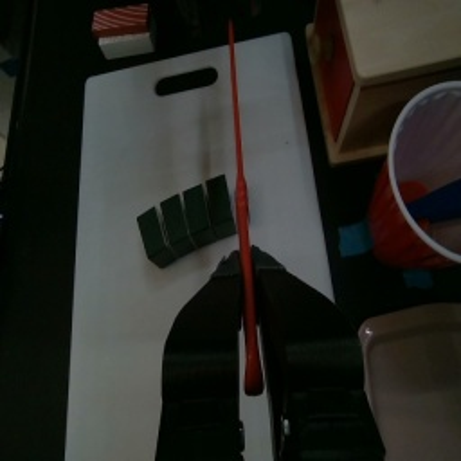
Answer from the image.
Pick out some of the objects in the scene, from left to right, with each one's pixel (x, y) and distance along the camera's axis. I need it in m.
red and white block: [119, 31]; 0.364 m
white cutting board: [141, 148]; 0.343 m
dark green block: [152, 231]; 0.269 m
dark green block: [171, 209]; 0.273 m
dark green block: [197, 215]; 0.269 m
dark green block: [220, 209]; 0.269 m
wooden box: [370, 58]; 0.213 m
red and white cup: [425, 137]; 0.231 m
blue utensil: [443, 204]; 0.218 m

